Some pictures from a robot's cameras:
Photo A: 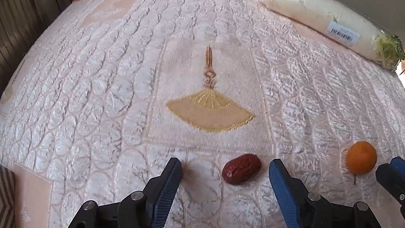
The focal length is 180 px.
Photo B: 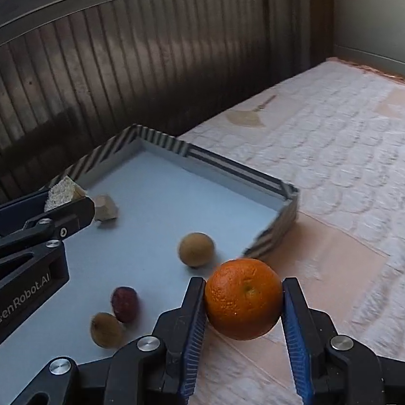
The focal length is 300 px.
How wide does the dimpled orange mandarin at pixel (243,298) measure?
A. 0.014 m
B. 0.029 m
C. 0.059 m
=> B
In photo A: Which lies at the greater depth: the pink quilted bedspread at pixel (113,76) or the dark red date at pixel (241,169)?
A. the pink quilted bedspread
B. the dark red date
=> A
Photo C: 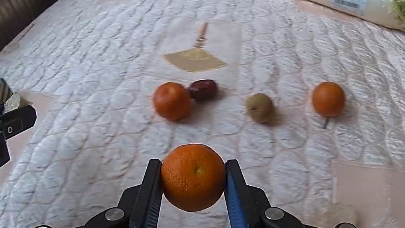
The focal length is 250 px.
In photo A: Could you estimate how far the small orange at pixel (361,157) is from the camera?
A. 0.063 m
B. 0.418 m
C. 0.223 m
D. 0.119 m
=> D
